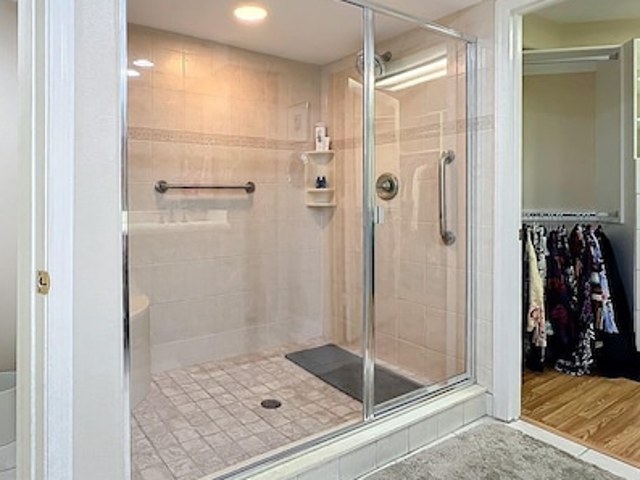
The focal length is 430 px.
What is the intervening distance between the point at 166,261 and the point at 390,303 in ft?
4.41

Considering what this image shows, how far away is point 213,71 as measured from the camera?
8.42 ft

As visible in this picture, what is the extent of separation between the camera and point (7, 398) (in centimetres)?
182

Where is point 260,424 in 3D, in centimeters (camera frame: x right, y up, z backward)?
(-29, -84, -203)

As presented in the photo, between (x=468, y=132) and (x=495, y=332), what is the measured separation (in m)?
1.03

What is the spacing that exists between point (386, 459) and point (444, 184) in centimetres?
141

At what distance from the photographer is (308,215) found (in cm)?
312

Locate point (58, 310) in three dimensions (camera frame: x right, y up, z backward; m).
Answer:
(-0.67, -0.18, -1.03)

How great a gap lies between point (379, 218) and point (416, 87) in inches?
33.7

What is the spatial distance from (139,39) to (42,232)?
1517 millimetres

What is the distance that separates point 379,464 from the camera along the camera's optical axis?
1.89 m

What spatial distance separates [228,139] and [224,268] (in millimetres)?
850

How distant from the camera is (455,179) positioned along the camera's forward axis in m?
2.43

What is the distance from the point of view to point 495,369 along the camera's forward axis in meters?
2.32

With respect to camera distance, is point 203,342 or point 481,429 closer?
point 481,429

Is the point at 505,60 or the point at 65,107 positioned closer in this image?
the point at 65,107

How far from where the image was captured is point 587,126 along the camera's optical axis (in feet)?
10.8

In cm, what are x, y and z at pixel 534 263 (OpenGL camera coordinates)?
(129, -12, -287)

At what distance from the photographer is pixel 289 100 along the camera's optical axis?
293 cm

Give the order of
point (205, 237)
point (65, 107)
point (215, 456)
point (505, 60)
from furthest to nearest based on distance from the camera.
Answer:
point (205, 237), point (505, 60), point (215, 456), point (65, 107)

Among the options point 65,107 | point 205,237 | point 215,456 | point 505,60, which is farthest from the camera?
point 205,237

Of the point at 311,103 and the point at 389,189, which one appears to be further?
the point at 311,103

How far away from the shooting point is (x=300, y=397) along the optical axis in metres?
2.35
